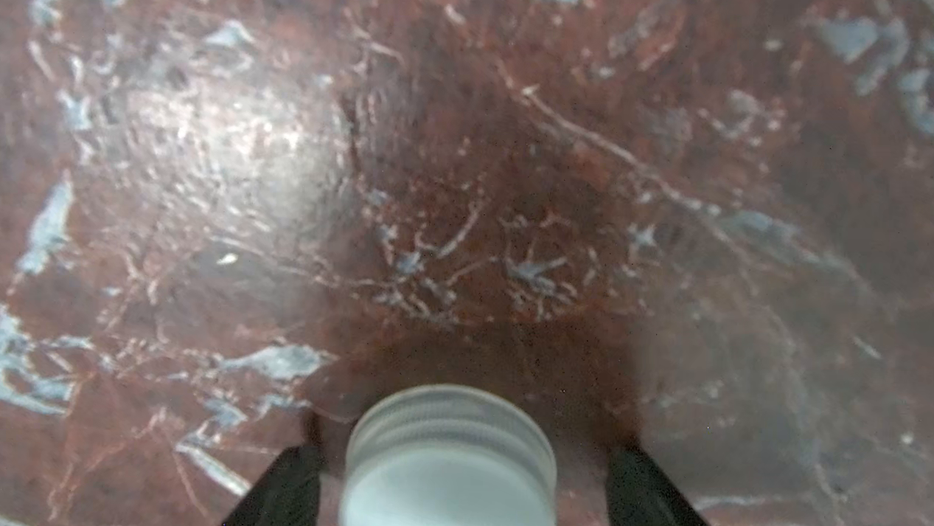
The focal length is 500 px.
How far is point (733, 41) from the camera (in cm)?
6.6
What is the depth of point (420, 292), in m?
0.084
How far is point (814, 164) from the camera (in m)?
0.071
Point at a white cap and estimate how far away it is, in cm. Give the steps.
Position in the image: (448, 495)
Edges: (345, 488), (554, 501)
Size in the image = sqrt((554 - 345)**2 + (501 - 488)**2) = 209 px
True size ~ 3.7 cm
Depth = focal length * true size / size in the image = 500 * 3.7 / 209 = 8.9 cm
